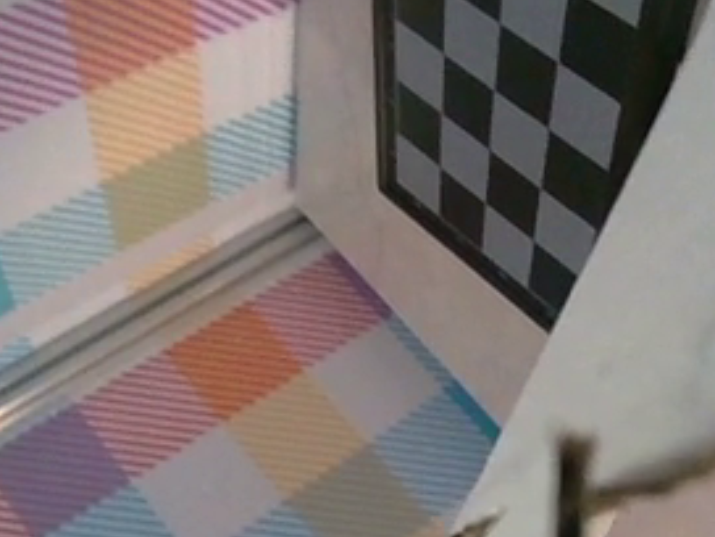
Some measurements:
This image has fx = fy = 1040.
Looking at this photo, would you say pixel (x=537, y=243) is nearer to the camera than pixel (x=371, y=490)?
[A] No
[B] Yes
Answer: B
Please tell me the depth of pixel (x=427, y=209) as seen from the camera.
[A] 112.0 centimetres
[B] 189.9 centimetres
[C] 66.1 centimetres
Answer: C
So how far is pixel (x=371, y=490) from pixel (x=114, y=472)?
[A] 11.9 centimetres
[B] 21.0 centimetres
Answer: B
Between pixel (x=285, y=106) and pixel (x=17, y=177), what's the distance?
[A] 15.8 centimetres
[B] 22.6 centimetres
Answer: B
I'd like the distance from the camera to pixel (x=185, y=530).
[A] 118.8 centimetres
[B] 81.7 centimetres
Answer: B
